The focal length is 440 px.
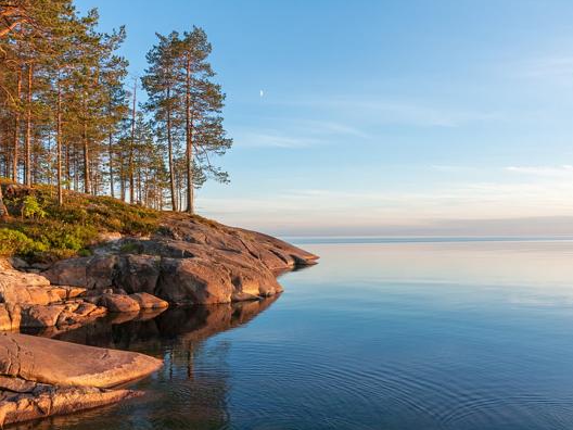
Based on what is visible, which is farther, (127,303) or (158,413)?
(127,303)

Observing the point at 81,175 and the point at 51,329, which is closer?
the point at 51,329

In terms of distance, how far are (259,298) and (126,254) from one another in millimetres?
7270

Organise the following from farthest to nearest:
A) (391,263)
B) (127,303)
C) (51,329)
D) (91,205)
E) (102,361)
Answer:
(391,263)
(91,205)
(127,303)
(51,329)
(102,361)

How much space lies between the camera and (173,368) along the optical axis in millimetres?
11553

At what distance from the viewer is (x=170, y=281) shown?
21.9 metres

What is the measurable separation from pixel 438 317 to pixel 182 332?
1050 centimetres

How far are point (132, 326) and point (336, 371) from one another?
347 inches

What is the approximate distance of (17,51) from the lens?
101 ft

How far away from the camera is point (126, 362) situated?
431 inches

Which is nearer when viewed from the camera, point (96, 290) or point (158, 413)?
point (158, 413)

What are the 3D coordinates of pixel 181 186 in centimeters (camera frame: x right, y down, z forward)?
(-1729, -474, 7357)

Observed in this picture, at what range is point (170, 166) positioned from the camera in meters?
42.4

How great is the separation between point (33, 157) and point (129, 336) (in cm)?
5366

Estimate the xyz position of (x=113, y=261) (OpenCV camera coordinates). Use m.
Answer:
(-8.45, 2.25, 21.78)

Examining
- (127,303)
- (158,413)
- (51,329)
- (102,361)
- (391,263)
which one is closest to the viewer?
(158,413)

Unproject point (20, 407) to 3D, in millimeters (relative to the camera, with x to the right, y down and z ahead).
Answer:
(-4989, 3608, 8364)

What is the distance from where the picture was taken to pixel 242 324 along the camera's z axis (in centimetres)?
1742

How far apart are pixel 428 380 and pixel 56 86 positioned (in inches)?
1219

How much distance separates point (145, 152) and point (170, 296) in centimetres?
4429

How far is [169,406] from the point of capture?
29.2 ft

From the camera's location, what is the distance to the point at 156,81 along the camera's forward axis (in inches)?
1672

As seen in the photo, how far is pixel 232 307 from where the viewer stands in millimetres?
21081
